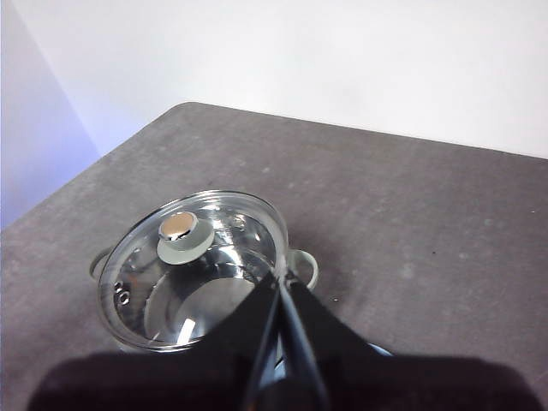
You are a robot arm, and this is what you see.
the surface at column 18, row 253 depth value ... 74 cm
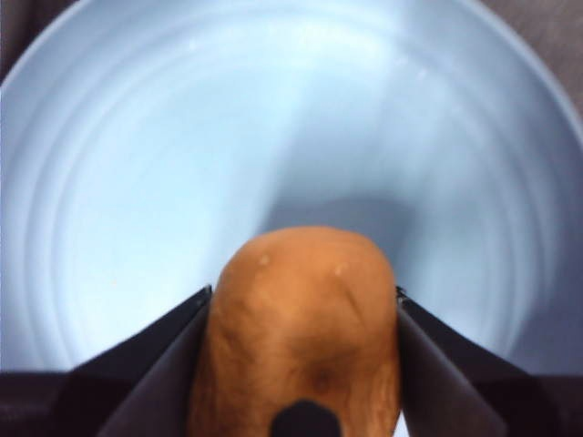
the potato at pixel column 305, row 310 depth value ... 9 cm
